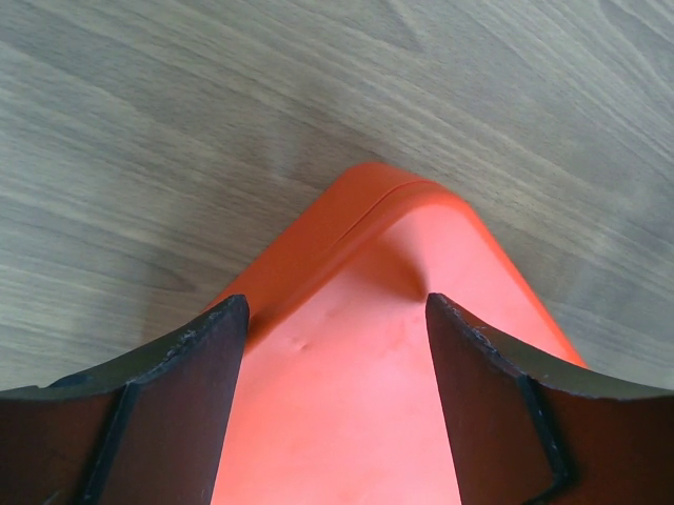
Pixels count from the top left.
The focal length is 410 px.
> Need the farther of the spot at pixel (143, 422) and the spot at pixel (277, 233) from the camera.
The spot at pixel (277, 233)
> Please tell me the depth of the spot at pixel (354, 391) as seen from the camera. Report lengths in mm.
156 mm
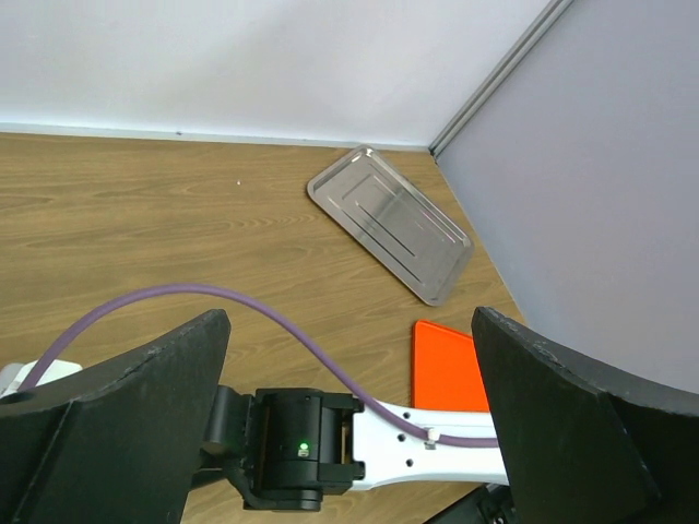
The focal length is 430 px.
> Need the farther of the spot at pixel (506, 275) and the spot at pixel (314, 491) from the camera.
The spot at pixel (506, 275)
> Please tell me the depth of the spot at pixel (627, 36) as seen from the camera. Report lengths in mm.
757 mm
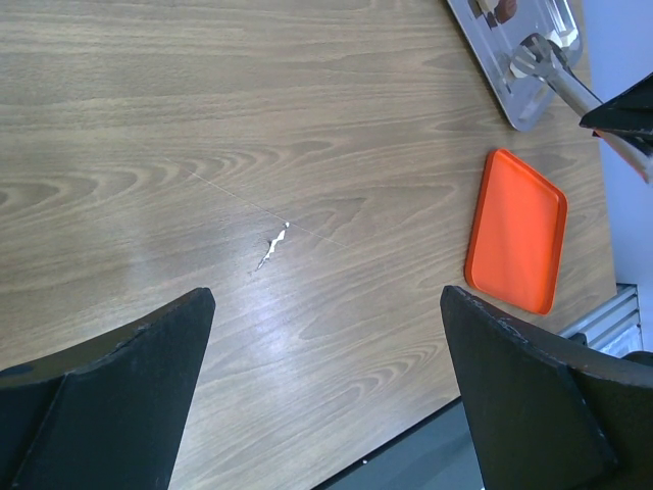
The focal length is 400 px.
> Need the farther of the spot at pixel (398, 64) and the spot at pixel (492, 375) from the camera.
The spot at pixel (398, 64)
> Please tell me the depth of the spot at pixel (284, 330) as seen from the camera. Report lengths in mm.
354 mm
